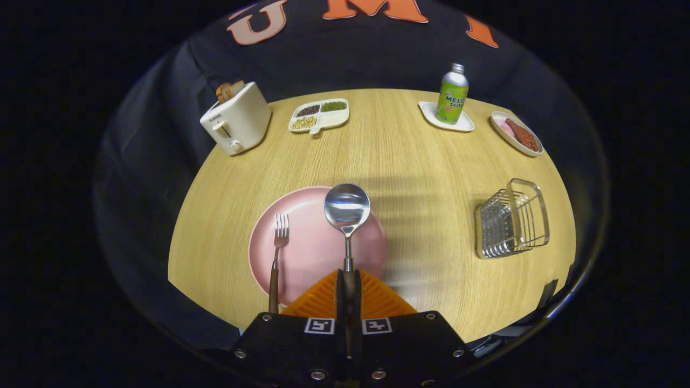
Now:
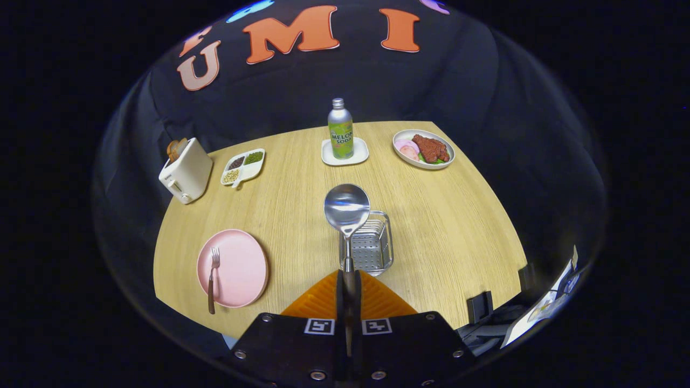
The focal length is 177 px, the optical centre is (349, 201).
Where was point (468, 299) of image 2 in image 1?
[545, 286]
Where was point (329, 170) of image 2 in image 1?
[436, 132]
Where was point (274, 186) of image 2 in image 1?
[372, 139]
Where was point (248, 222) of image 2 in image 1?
[339, 179]
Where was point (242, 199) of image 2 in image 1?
[323, 149]
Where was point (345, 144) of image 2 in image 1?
[458, 109]
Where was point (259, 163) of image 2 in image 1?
[343, 111]
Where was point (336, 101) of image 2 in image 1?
[457, 65]
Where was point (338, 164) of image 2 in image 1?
[446, 127]
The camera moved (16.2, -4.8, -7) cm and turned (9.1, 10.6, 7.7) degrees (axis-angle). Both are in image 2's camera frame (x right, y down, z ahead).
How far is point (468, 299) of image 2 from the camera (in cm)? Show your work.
Same point in image 1: (545, 286)
Lens distortion: too large to triangulate
Estimated depth ~ 21.4 cm
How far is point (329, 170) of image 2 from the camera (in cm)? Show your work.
Same point in image 1: (436, 132)
Lens distortion: too large to triangulate
Estimated depth ~ 45.6 cm
